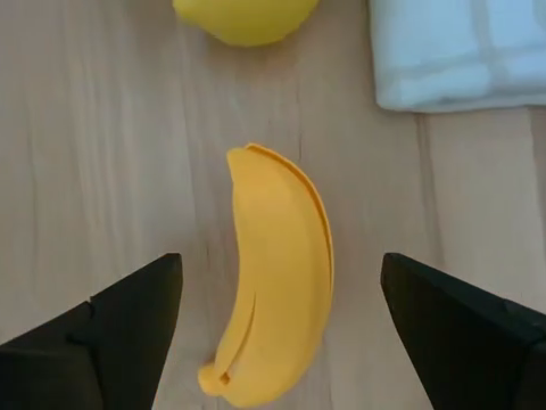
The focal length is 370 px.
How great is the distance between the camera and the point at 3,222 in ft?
0.479

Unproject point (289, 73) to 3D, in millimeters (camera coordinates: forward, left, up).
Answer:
(150, -6, 53)

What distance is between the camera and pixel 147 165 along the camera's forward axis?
0.148m

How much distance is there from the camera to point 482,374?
0.070m

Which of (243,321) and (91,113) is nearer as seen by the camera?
(243,321)

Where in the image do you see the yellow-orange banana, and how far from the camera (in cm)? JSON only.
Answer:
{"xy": [278, 285], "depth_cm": 12.0}

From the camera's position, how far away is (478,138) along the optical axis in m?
0.153

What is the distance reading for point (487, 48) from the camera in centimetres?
13.9

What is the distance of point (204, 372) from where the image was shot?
13.9 cm

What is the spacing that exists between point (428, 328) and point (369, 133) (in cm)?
8.7

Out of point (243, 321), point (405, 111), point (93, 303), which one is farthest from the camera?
point (405, 111)

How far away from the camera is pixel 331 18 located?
0.151 meters

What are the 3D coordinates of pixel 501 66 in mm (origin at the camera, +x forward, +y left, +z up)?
(139, -83, 50)

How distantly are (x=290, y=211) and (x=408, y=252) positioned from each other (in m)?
0.062

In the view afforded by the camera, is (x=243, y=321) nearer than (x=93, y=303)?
No

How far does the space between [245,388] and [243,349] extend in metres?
0.014

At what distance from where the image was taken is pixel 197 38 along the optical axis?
149 mm
